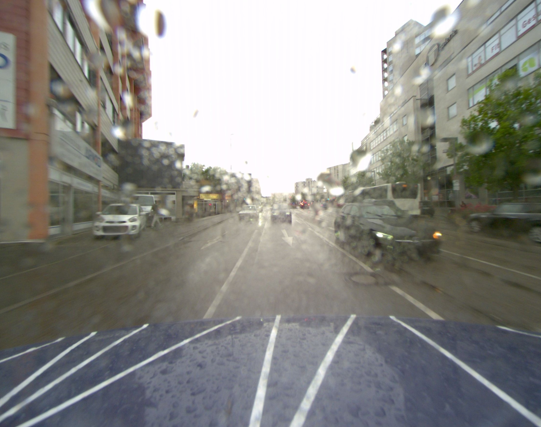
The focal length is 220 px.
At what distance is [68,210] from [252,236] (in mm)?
8030

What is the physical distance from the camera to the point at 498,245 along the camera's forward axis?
7059 millimetres

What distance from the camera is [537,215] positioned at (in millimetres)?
7129

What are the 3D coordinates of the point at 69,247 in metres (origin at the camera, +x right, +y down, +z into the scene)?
(-7.14, 1.20, 8.27)

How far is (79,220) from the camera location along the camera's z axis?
535 inches

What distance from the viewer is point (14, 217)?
287 inches

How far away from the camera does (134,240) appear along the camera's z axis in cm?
989

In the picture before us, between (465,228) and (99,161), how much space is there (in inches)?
829

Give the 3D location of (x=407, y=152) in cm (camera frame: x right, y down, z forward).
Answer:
(2056, -914, 3168)

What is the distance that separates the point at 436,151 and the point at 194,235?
36.3 metres

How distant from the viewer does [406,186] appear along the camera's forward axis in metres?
16.0

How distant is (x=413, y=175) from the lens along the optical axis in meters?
31.0

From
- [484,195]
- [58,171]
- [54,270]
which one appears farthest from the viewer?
[484,195]

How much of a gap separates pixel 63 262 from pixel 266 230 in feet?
27.2

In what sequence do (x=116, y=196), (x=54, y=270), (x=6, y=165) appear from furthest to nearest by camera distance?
(x=116, y=196), (x=6, y=165), (x=54, y=270)

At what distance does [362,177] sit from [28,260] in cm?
5053

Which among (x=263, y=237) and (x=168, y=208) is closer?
(x=263, y=237)

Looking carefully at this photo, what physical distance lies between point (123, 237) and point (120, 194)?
14.4m

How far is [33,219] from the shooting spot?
7475mm

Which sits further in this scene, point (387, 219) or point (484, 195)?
point (484, 195)

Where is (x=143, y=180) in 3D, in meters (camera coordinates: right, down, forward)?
(-11.94, -3.15, 21.47)

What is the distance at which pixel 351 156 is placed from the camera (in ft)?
240
